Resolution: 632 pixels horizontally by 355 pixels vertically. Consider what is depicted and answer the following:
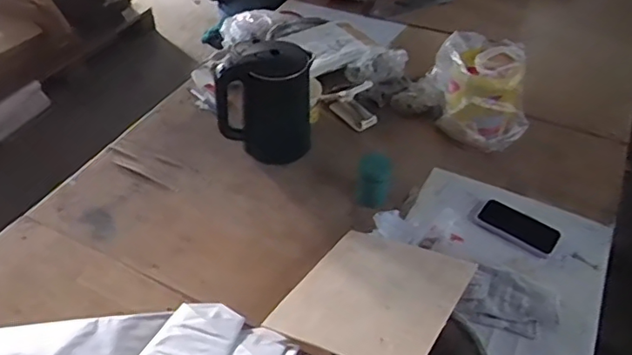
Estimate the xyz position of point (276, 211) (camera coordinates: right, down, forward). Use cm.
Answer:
(-8.0, 6.9, 112.9)

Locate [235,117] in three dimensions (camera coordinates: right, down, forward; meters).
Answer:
(-0.199, -0.147, 1.383)

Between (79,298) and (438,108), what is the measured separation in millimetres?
879

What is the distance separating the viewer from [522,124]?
1.188 m

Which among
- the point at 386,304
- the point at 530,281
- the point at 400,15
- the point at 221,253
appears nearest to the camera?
the point at 386,304

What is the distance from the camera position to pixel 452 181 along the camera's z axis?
3.819 feet

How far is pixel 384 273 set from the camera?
3.015 ft

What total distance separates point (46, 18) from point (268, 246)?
79.81 inches

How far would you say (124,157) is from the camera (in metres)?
1.226

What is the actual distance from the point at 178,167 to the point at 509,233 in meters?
0.686

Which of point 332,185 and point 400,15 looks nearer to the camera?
point 332,185

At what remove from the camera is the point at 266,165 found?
1.224 m

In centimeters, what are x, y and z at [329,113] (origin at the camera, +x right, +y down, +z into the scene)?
(3.3, -15.4, 135.4)

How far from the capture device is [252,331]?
85.9 centimetres

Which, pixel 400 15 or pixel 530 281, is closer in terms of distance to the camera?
pixel 530 281

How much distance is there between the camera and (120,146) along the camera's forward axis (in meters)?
1.248

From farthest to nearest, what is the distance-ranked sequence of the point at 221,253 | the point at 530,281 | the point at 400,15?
the point at 400,15
the point at 221,253
the point at 530,281

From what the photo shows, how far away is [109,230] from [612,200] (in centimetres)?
98.1

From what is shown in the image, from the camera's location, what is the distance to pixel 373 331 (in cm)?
79.1

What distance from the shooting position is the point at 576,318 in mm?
906

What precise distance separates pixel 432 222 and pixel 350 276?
20.2cm

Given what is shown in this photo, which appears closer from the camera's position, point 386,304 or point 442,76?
point 386,304

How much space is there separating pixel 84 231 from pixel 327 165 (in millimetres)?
511
